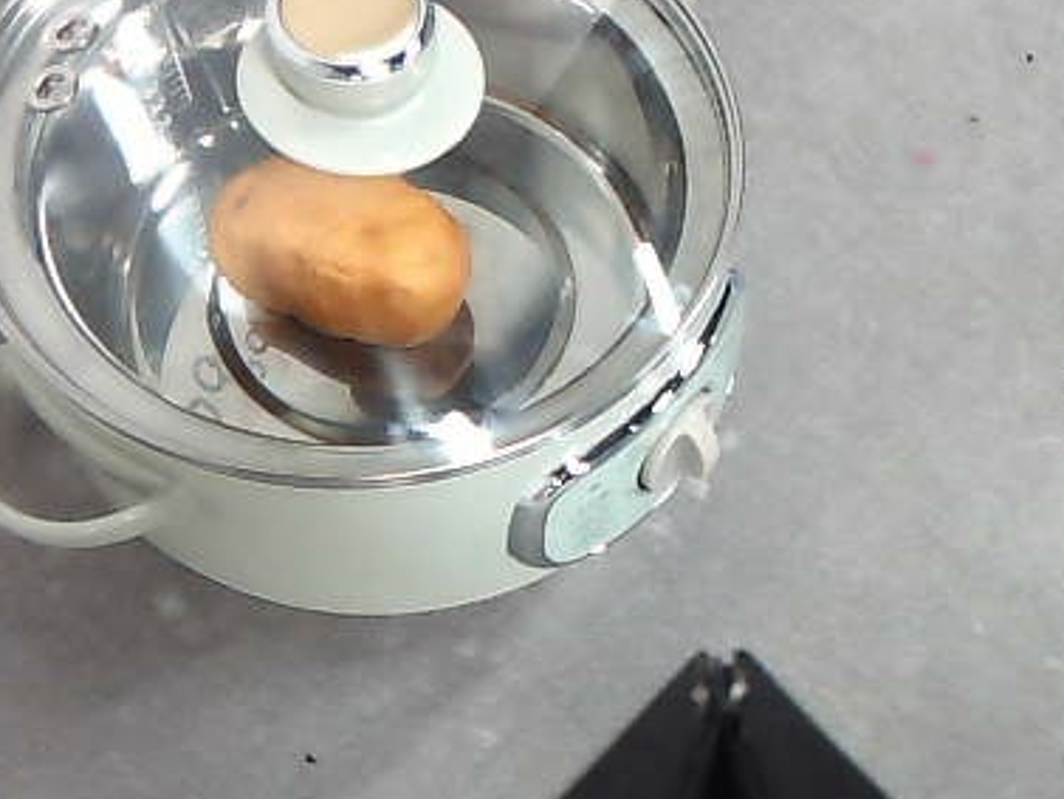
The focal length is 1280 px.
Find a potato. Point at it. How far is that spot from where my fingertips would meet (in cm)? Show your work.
Where the fingertips would meet: pixel (720, 695), depth ≈ 13.3 cm
Potato: pixel (365, 258), depth ≈ 42.7 cm
Ahead = object depth - fingertip depth = 42.7 - 13.3 = 29.4 cm
Right of the fingertips ≈ -11.8 cm
Down from the fingertips ≈ -8.6 cm
Total distance = √(ahead² + right² + down²) = √(29.4² + (-11.8)² + (-8.6)²) = 32.8 cm
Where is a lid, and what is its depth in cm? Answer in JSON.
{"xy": [334, 12], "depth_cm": 35.9}
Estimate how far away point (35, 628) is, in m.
0.46
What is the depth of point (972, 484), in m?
0.54
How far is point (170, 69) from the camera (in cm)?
43.9
